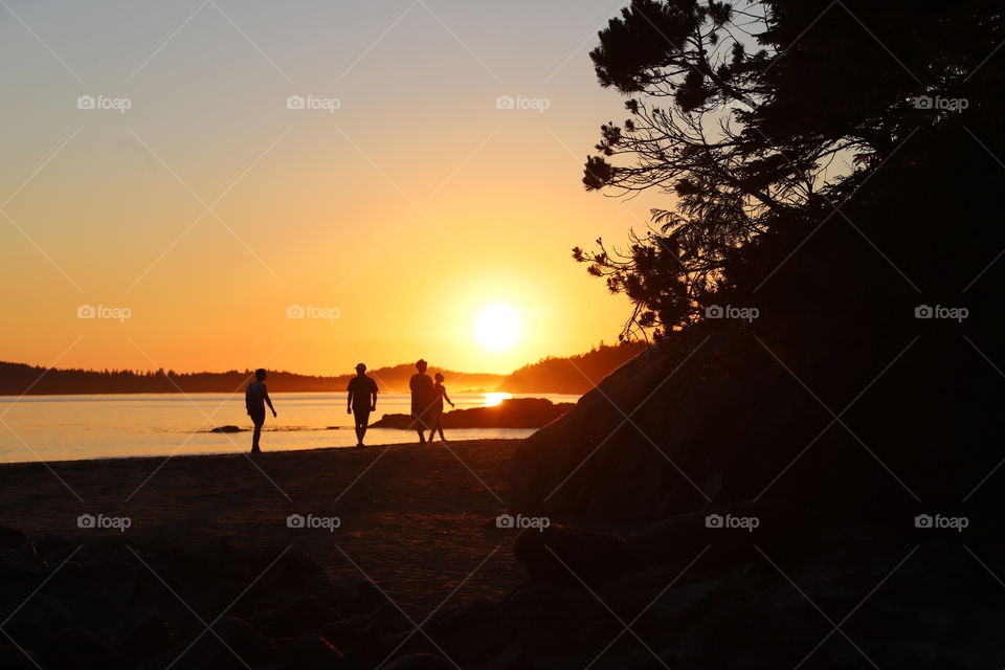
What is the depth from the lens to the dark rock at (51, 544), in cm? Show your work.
Edges: (33, 545), (68, 545)
Actual size parallel to the image plane ≈ 35.0 cm
Size in pixels = 68 − 33 = 35 px
Focal length ≈ 810 px
Depth = focal length × actual size ÷ size in pixels = 810 × 35.0 ÷ 35 = 810.0 cm
